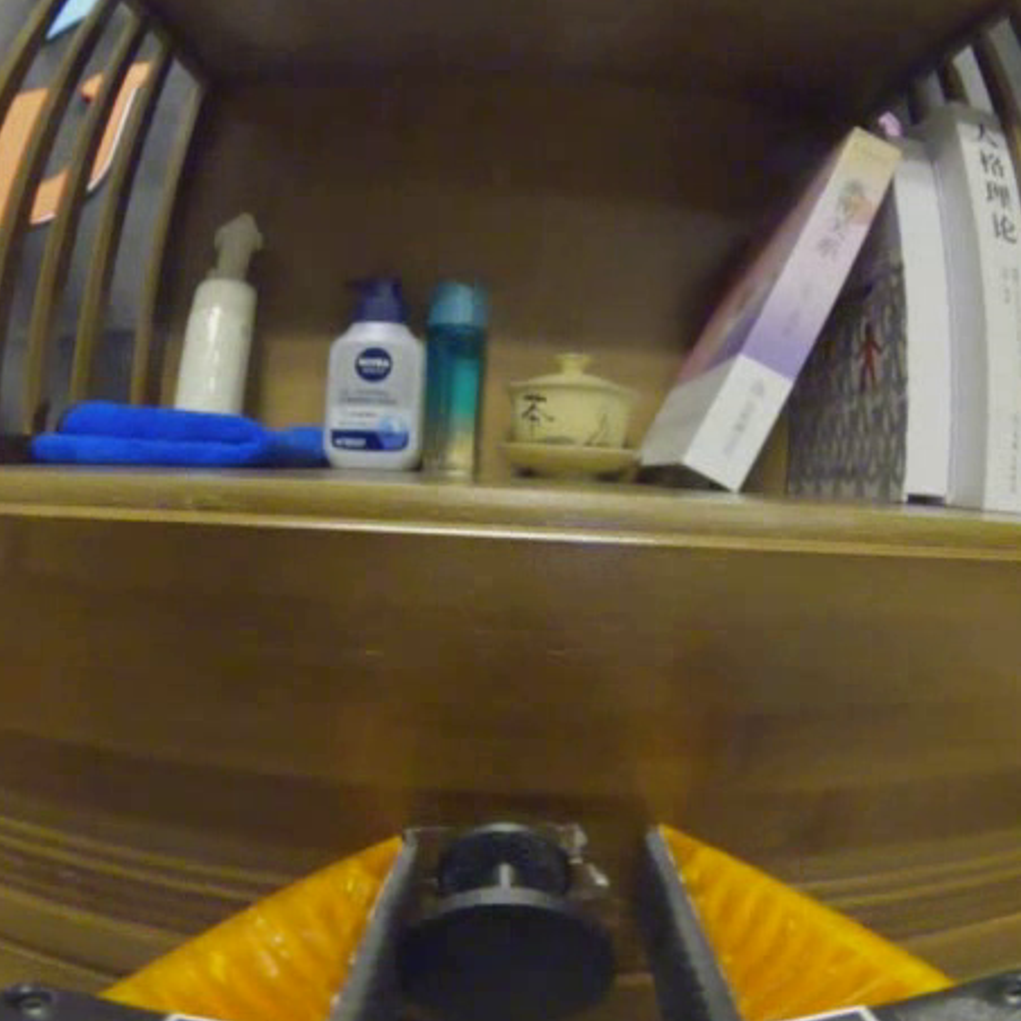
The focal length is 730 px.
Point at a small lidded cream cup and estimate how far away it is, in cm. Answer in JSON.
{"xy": [568, 405], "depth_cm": 38.2}
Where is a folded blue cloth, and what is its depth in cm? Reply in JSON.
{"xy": [161, 434], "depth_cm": 31.7}
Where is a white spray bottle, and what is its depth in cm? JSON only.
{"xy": [217, 319], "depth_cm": 40.0}
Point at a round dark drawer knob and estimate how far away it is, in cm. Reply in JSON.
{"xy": [504, 947], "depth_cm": 10.2}
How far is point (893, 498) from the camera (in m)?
0.33
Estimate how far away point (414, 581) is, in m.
0.13
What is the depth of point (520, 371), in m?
0.46
